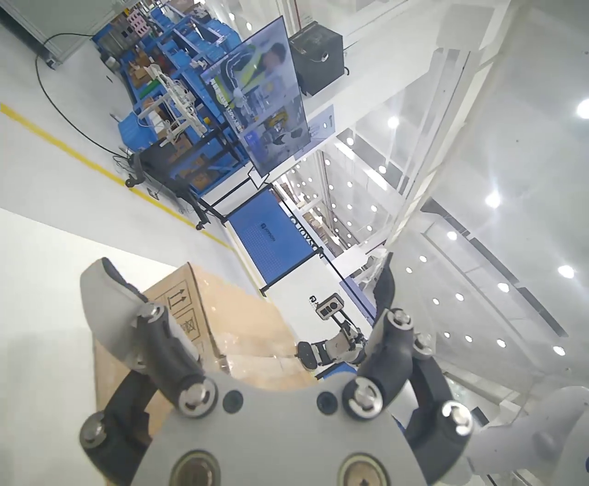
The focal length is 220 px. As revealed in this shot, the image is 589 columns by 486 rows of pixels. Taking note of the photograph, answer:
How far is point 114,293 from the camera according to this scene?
8.0 centimetres

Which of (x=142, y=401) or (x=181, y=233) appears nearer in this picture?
(x=142, y=401)

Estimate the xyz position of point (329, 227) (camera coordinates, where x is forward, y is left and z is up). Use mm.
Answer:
(6630, -1444, 597)

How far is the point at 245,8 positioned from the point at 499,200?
6234 millimetres

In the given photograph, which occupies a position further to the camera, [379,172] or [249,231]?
[379,172]

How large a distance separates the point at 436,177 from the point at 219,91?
5230mm

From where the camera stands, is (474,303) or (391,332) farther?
(474,303)

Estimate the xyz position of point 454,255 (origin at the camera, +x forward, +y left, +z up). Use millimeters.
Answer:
(5095, -4115, -193)

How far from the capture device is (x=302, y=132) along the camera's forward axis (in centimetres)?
264.6

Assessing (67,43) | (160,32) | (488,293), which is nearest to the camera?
(67,43)

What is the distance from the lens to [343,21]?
3.43 metres

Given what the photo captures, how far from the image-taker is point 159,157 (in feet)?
7.13

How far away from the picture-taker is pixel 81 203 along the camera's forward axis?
49.81 inches

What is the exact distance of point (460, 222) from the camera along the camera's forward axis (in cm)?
470.2

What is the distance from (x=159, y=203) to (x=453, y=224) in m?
5.80

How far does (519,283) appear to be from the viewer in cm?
397.9

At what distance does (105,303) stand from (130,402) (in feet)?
0.12

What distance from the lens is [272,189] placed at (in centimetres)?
397.7

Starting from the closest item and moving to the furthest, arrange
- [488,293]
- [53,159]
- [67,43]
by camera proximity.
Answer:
[53,159]
[67,43]
[488,293]

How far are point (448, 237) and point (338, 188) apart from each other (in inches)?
118.24

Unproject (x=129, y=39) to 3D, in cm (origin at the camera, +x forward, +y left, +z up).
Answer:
(370.6, 281.6, 383.6)

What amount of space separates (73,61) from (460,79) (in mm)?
5797

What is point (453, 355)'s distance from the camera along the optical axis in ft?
19.82
